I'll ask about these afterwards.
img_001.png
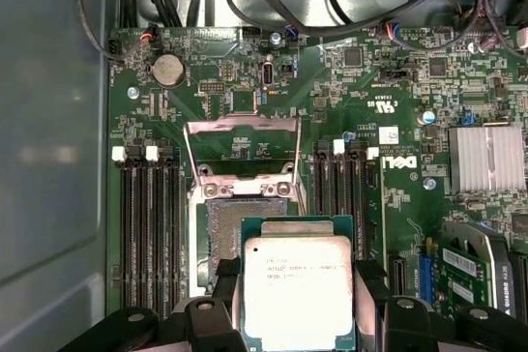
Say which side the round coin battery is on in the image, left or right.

left

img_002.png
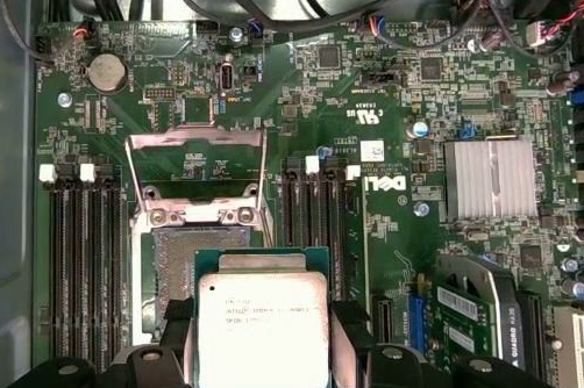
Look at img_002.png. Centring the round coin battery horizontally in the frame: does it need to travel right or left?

right

